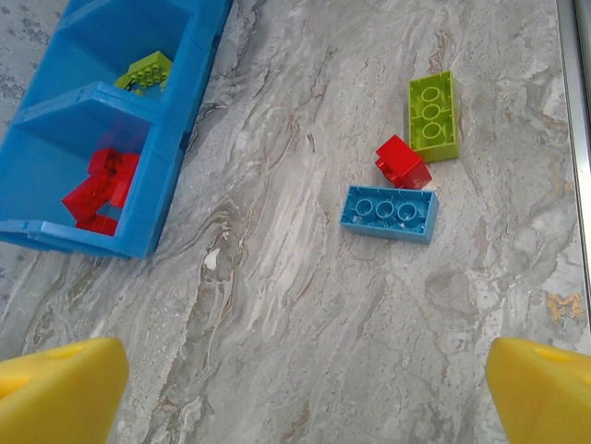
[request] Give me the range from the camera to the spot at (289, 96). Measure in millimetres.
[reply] 380 millimetres.
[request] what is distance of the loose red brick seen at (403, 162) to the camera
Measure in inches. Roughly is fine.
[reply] 10 inches.
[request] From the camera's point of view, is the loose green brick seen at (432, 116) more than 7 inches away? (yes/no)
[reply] Yes.
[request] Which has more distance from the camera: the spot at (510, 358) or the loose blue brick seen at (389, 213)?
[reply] The loose blue brick seen at (389, 213).
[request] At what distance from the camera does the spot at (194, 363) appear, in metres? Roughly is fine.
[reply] 0.32 metres.
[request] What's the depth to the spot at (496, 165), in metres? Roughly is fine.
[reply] 0.25 metres.
